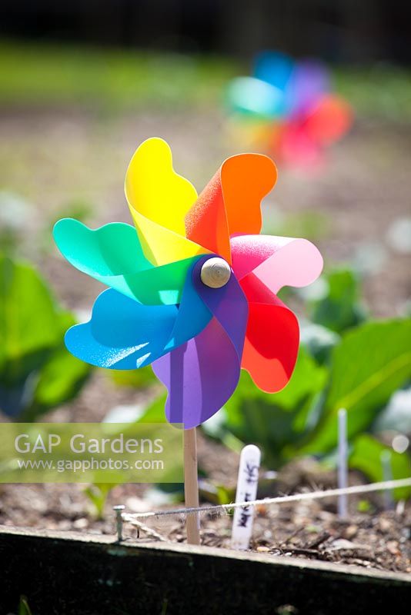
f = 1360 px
Report the longest visible dimension of the green pinwheel blade located at (121, 261). Tell me briefly.
Answer: Looks like 4.2 inches.
Length of the straight line joining the white label stake located at (245, 496) and the blue pinwheel blade located at (136, 329)? Answer in a sentence.
Answer: My estimate is 6.3 inches.
Could you tell me whether the blue pinwheel blade located at (136, 329) would fit into a gap 1.1 inches wide?
Answer: nope
